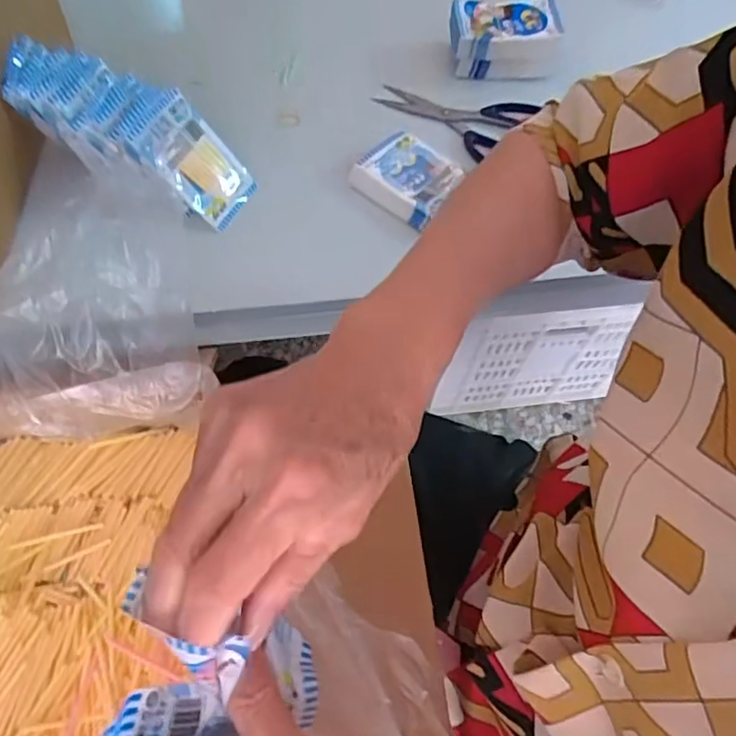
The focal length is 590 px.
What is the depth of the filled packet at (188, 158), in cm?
50.9
